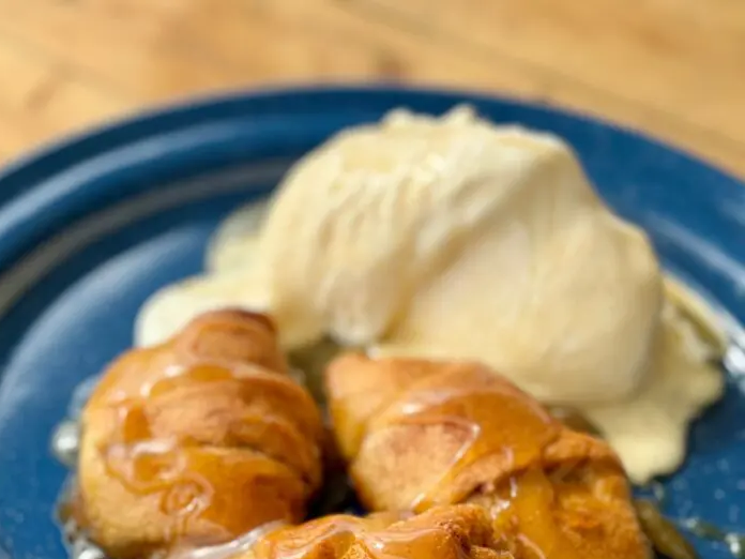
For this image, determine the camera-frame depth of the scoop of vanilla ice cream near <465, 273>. Approximately 41.8 centimetres
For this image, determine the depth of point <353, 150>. Approximately 42.8 centimetres
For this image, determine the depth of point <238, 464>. Approximately 36.9 centimetres
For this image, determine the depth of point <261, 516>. Approximately 36.8 centimetres
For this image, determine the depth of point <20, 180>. Approximately 45.7 centimetres
